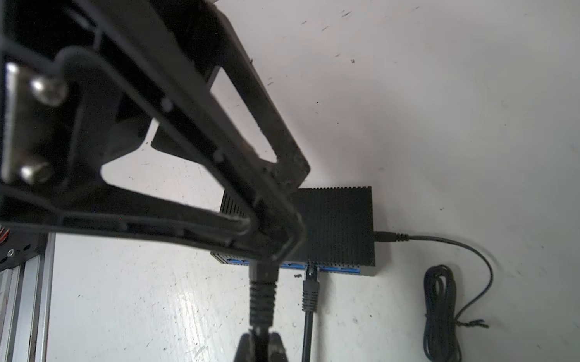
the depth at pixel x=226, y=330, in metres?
About 0.218 metres
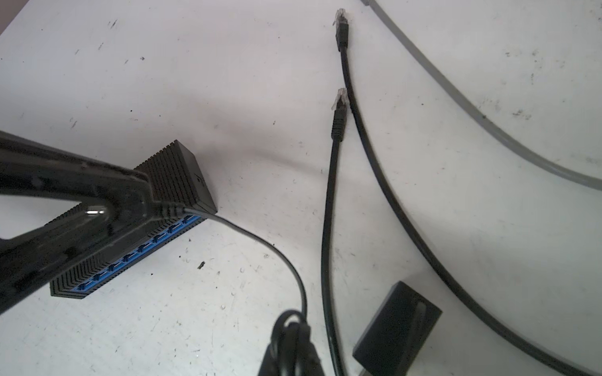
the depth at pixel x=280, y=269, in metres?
About 0.203 metres
